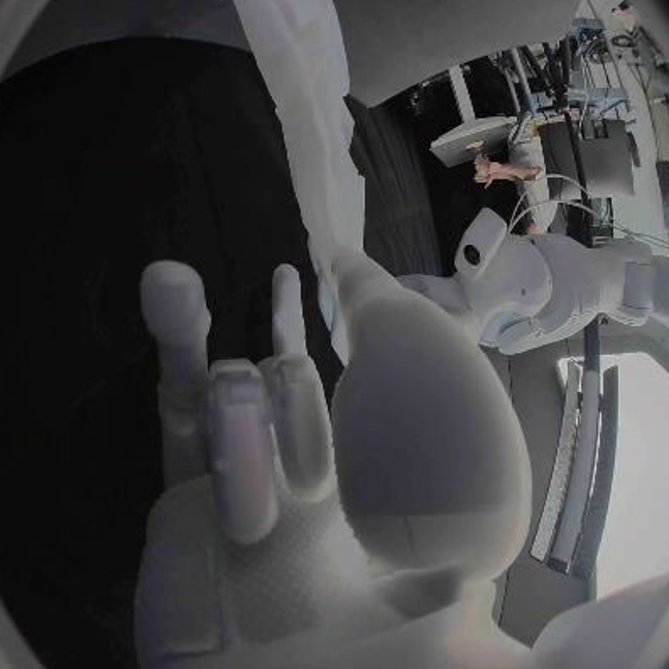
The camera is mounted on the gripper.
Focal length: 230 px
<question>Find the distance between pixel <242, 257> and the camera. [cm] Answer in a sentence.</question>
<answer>In camera coordinates, pixel <242, 257> has a depth of 59.2 cm.</answer>
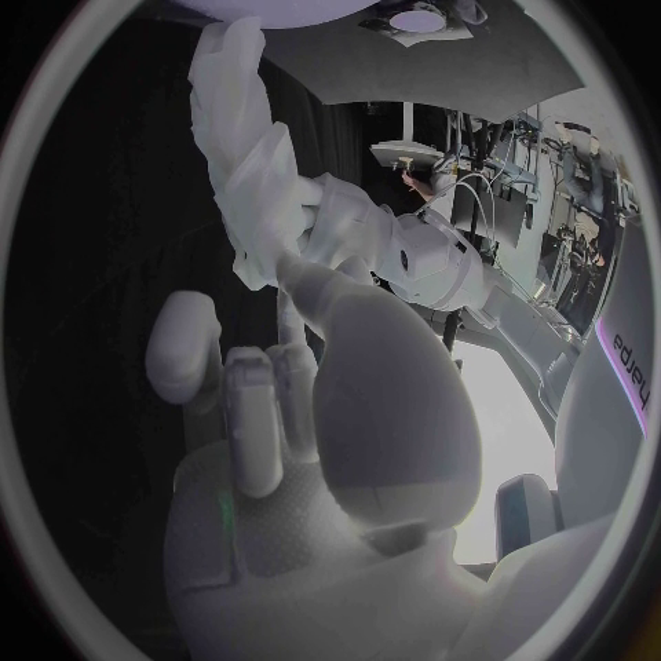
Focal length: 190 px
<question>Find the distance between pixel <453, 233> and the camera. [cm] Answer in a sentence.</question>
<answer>In camera coordinates, pixel <453, 233> has a depth of 19.9 cm.</answer>
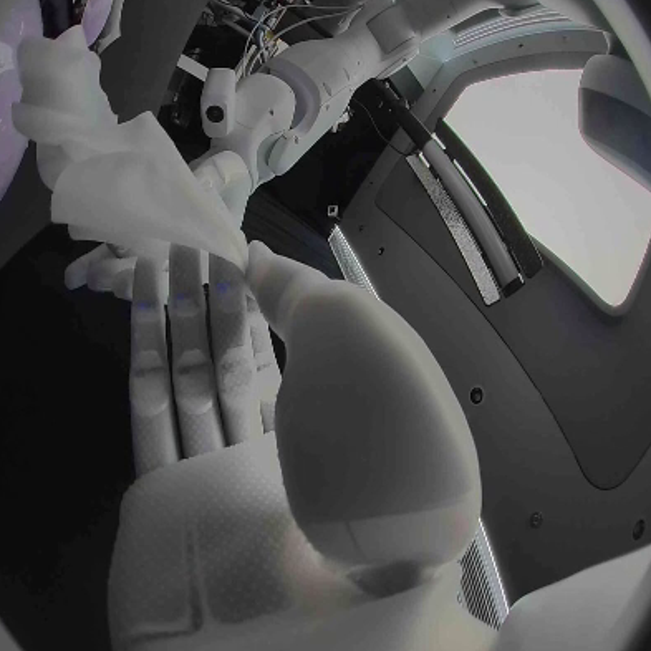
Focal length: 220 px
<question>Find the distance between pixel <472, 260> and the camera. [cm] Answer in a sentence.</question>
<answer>In camera coordinates, pixel <472, 260> has a depth of 41.1 cm.</answer>
